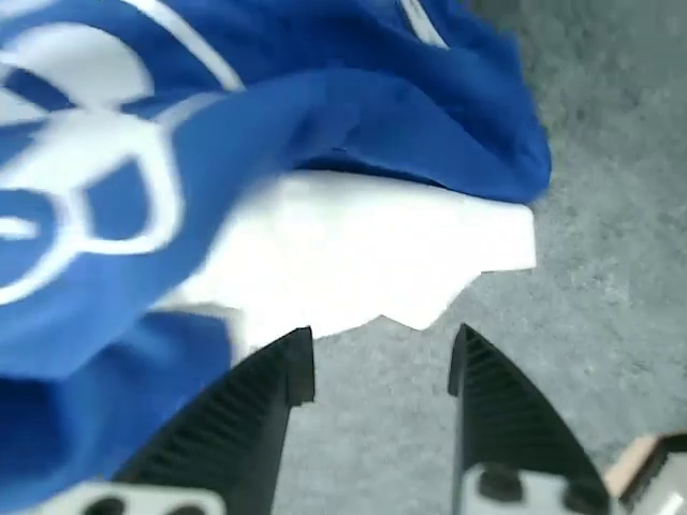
[INFO] the surface at <341, 455> camera range (cm): 25
[INFO] depth at the surface at <437, 480> (cm): 25
[INFO] nearer of the surface at <509, 37> and the surface at <421, 378>: surface at <509, 37>
